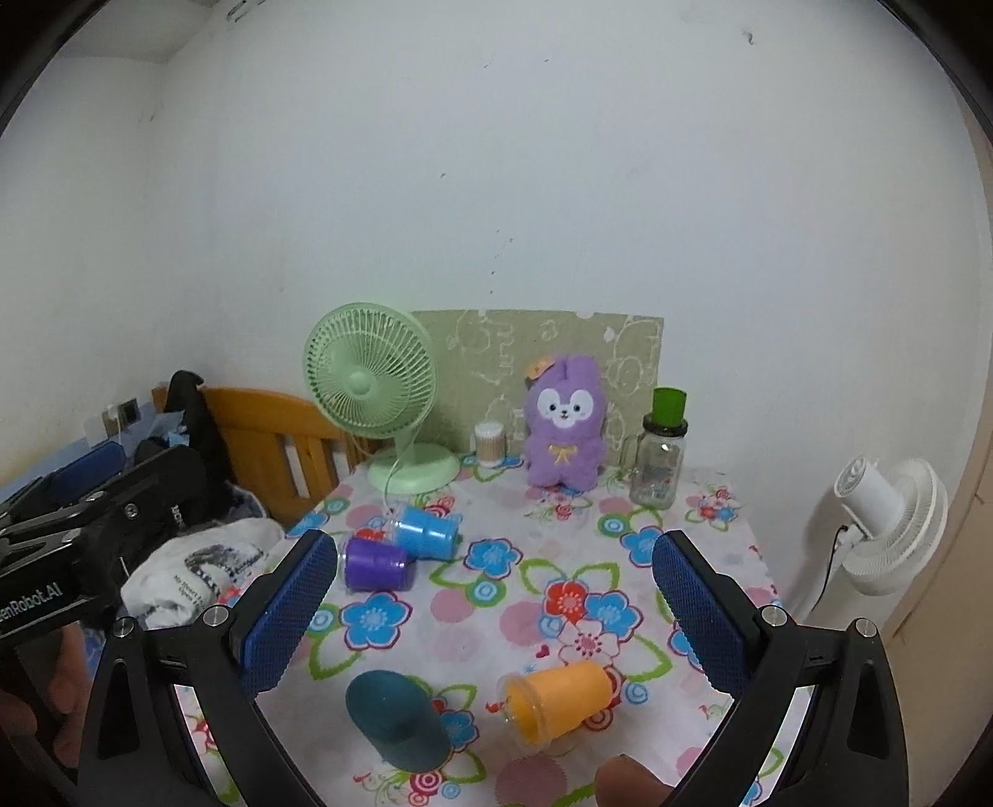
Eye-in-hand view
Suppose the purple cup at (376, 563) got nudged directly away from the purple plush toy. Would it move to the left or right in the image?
Left
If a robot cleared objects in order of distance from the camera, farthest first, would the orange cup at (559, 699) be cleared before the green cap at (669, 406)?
No
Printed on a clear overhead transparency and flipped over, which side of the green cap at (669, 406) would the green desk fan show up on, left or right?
Right
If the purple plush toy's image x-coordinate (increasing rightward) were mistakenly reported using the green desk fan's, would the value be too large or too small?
Too small
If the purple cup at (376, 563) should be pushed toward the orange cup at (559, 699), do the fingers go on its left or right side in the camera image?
Left
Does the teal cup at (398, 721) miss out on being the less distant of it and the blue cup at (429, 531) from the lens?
No
